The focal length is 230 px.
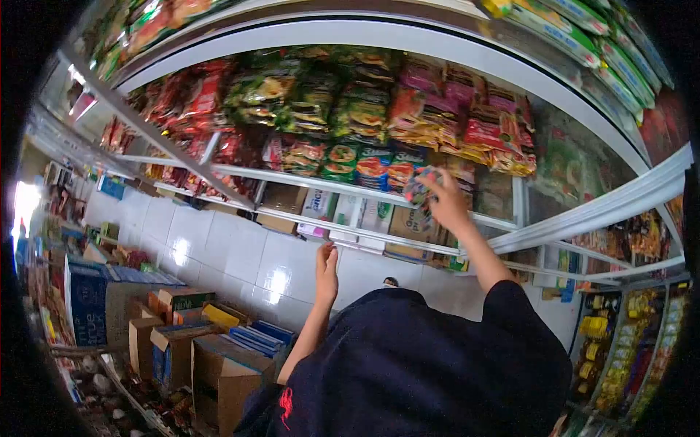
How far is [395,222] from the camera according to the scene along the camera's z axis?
0.994m

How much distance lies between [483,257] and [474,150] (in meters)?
0.253

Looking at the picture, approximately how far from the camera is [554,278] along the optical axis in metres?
0.924

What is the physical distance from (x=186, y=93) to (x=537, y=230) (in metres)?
0.959

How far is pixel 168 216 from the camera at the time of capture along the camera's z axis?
1.383 metres

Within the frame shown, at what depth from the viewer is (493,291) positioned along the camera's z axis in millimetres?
319

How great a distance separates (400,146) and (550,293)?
150.8cm

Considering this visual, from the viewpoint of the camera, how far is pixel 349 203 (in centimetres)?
100.2

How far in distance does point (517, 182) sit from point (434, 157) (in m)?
0.361

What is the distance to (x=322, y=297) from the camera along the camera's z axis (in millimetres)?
390

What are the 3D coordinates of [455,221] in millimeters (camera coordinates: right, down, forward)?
(180, 1, 384)

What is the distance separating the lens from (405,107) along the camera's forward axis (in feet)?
1.331

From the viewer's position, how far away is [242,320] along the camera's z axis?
1003 mm

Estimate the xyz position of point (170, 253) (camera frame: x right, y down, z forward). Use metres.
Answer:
(-1.458, 0.255, 1.289)

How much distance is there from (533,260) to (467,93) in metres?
0.990

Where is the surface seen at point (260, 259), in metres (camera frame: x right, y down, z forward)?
(-0.612, 0.245, 1.326)

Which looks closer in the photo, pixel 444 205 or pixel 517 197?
pixel 444 205

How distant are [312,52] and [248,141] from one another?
533 millimetres

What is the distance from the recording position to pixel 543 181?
0.404 meters
